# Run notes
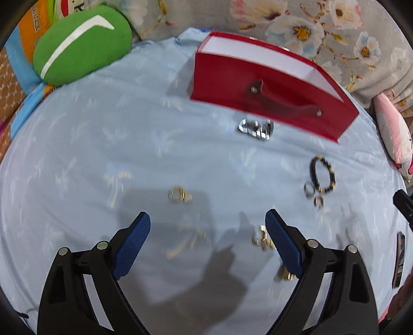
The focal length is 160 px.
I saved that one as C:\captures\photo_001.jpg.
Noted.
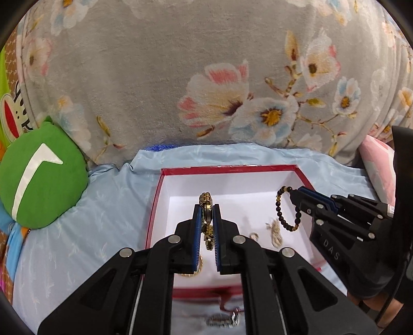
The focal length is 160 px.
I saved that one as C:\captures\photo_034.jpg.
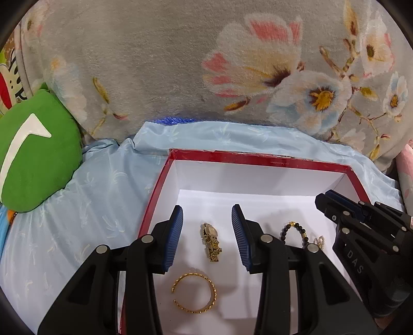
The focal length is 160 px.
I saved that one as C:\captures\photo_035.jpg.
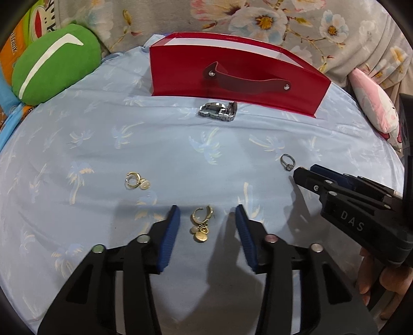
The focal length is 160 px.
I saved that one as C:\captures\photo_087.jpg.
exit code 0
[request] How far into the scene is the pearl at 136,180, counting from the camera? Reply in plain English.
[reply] Somewhere near 141 mm.
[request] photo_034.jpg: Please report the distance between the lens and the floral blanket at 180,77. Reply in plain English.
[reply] I'd say 313 mm.
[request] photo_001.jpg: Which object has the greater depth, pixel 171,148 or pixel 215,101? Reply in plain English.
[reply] Pixel 215,101 is further.
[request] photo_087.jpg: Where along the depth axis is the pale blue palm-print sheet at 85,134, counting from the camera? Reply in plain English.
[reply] It's 176 mm away.
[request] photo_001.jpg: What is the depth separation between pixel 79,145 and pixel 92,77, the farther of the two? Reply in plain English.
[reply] 118 mm, approximately.
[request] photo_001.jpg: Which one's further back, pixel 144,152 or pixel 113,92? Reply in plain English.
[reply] pixel 113,92
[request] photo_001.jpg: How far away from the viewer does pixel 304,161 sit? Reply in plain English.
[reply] Estimated at 209 mm.
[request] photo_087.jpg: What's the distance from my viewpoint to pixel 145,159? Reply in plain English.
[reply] Approximately 158 mm.
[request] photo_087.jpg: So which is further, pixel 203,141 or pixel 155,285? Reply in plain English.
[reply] My answer is pixel 203,141.
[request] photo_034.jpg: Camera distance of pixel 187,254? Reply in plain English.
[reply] That's 69 mm.
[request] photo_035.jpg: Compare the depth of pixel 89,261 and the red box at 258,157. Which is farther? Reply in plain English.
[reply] The red box at 258,157 is more distant.
